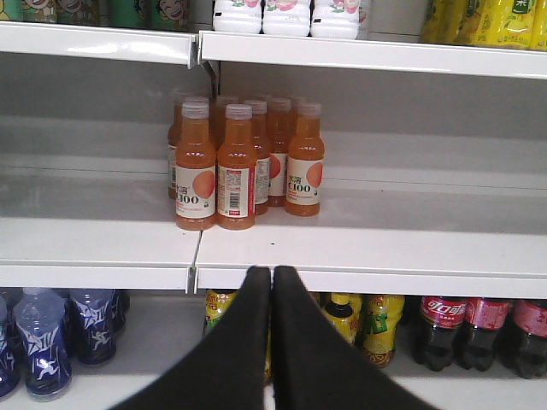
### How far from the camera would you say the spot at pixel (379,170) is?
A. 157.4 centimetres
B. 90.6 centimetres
B

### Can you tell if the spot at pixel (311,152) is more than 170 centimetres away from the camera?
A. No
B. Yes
A

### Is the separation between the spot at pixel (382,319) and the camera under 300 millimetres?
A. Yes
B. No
B

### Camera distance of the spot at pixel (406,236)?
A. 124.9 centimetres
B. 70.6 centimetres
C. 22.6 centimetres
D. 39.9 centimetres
B

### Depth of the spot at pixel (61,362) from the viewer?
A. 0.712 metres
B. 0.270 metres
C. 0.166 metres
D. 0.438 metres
A

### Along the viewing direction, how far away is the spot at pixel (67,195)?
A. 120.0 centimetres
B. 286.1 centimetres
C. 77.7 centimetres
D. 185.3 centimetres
C

